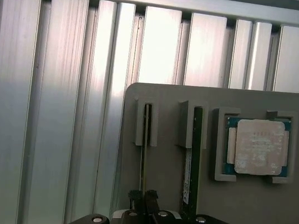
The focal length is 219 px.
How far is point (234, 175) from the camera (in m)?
0.173
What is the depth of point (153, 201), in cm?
13.2
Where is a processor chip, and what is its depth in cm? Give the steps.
Position in the image: (259, 146)
Edges: (259, 174), (263, 120)
Size in pixels = sqrt((263 - 259)**2 + (174 - 120)**2) = 54 px
True size ~ 4.3 cm
Depth = focal length * true size / size in pixels = 219 * 4.3 / 54 = 17.4 cm
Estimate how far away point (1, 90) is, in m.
0.183
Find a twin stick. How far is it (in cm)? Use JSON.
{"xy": [191, 160], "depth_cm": 16.7}
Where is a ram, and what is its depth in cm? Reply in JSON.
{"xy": [143, 154], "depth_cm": 16.9}
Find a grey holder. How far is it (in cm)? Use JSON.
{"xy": [168, 177], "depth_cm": 18.1}
